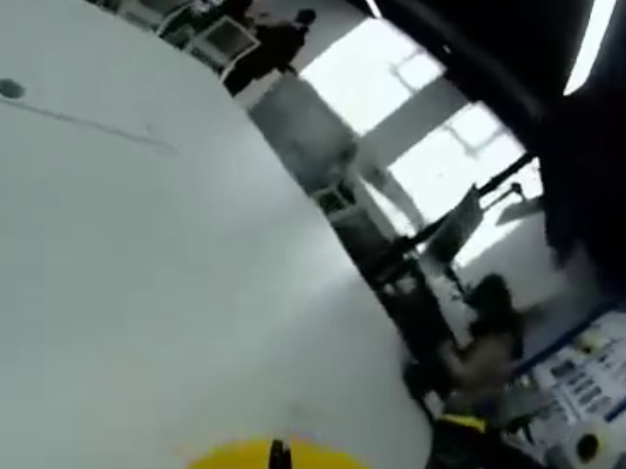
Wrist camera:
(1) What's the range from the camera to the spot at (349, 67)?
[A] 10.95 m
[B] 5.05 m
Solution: B
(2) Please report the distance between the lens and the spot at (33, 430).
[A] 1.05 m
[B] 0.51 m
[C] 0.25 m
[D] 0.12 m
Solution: D
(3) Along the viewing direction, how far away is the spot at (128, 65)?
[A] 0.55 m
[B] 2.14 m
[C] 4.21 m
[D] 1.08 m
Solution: A
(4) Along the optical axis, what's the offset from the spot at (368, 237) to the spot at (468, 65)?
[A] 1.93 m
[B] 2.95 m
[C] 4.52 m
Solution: A
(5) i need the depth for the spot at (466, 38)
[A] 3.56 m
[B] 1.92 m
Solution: A
